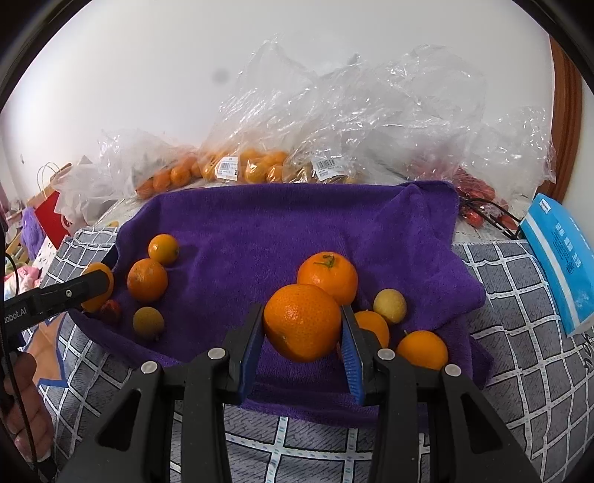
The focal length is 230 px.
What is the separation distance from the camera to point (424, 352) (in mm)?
104

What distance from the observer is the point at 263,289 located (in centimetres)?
18.2

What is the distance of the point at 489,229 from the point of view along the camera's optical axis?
21.0 centimetres

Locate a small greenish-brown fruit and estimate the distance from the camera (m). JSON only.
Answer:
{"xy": [149, 322], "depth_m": 0.142}

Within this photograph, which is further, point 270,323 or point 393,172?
point 393,172

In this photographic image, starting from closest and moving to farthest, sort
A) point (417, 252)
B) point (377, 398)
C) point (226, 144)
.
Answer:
point (377, 398) < point (417, 252) < point (226, 144)

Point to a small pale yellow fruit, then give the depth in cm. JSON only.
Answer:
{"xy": [390, 305], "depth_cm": 13.8}

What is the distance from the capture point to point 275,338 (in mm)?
100

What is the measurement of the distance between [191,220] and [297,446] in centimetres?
26.2

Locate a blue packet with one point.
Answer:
(564, 256)

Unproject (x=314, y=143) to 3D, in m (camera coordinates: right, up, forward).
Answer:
(0.018, 0.146, 0.281)

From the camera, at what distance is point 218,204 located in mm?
261

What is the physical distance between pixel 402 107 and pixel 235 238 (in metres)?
0.232

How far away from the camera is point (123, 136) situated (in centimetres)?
24.5

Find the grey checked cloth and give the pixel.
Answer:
[520, 334]

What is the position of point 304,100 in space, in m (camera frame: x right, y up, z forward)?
(0.005, 0.223, 0.282)

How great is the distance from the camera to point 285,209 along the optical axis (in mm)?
251

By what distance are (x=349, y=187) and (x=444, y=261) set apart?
0.129m

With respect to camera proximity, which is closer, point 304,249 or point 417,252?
point 417,252

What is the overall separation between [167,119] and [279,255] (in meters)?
0.433

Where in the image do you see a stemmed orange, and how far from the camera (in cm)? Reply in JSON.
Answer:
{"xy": [329, 276], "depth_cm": 14.4}

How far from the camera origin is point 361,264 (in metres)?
0.192
